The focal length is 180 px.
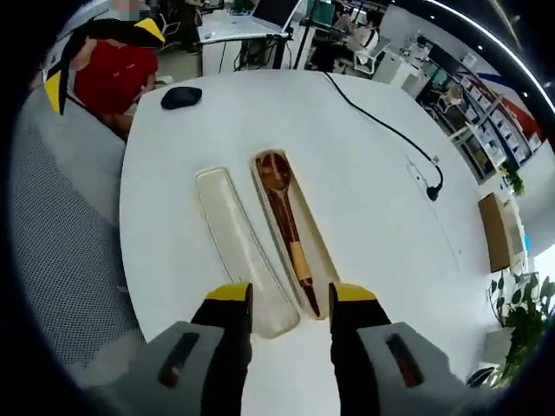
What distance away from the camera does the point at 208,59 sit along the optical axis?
4.509ft

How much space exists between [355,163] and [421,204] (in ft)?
0.583

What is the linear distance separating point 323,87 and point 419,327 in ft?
2.065

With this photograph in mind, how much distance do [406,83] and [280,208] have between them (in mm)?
4344

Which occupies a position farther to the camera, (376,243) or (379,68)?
(379,68)

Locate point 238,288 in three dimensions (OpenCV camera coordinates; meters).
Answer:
(-0.029, 0.051, 0.098)

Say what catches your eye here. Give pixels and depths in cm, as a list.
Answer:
- cutlery case (317,251): 22.5 cm

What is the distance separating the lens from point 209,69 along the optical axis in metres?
1.503

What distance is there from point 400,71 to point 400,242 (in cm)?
377.6

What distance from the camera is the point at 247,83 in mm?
396

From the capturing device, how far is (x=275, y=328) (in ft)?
0.578

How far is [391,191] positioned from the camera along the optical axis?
1.032ft

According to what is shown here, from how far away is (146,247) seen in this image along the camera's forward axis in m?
0.185

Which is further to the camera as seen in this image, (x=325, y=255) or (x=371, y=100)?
(x=371, y=100)

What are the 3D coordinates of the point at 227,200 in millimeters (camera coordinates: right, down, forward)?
(-80, -3, 240)

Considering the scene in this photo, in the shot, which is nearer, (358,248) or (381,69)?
(358,248)

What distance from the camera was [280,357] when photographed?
15.9 centimetres

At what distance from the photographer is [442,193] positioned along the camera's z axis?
36.6cm
